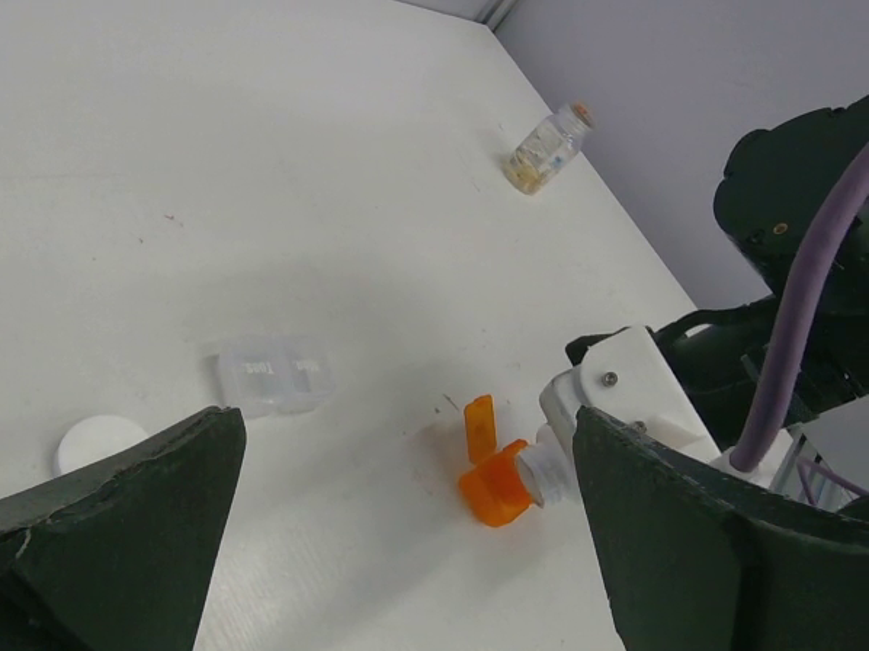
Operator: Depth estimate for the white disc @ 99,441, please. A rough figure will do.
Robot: Somewhere near 261 mm.
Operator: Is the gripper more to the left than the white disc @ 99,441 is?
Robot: No.
